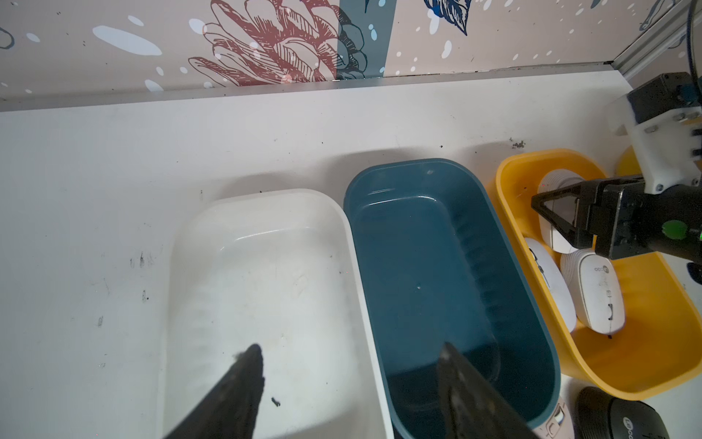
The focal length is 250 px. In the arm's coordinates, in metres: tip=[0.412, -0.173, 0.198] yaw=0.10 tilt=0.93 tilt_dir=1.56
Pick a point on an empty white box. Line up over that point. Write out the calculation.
Empty white box: at (266, 197)
Spot straight below the gripper: (324, 346)
Offset right in the picture ~ -0.066 m
Offset up in the picture ~ 0.125 m
Picture right, in the arm's axes = (cos(yaw), sin(yaw)) = (cos(0.10), sin(0.10)) = (0.995, 0.100)
Picture up, in the arm's axes = (-sin(yaw), cos(yaw)) = (-0.100, 0.995)
Move = offset right * picture right + offset up * picture up = -0.066 * (0.995, 0.100) + 0.125 * (-0.100, 0.995) = (-0.078, 0.118) m
Goal = tip + move = (0.412, -0.173) + (-0.078, 0.118) = (0.334, -0.055) m
Length of the move = sqrt((-0.078)**2 + 0.118**2) = 0.141 m
Lined up already (within 0.02 m)? 0.141 >= 0.02, so no
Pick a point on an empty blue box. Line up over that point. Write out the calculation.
Empty blue box: at (413, 165)
Spot straight below the gripper: (324, 346)
Offset right in the picture ~ 0.091 m
Offset up in the picture ~ 0.174 m
Picture right, in the arm's axes = (cos(yaw), sin(yaw)) = (cos(0.10), sin(0.10)) = (0.995, 0.100)
Picture up, in the arm's axes = (-sin(yaw), cos(yaw)) = (-0.100, 0.995)
Move = offset right * picture right + offset up * picture up = 0.091 * (0.995, 0.100) + 0.174 * (-0.100, 0.995) = (0.073, 0.182) m
Goal = tip + move = (0.412, -0.173) + (0.073, 0.182) = (0.485, 0.009) m
Length of the move = sqrt(0.073**2 + 0.182**2) = 0.196 m
Lined up already (within 0.02 m)? 0.196 >= 0.02, so no
